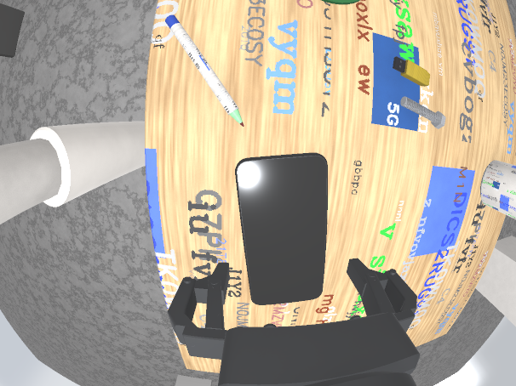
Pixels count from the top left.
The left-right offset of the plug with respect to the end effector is 12.2 cm to the right.
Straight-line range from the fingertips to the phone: 5.9 cm.
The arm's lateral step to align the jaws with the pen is 6.3 cm to the left.
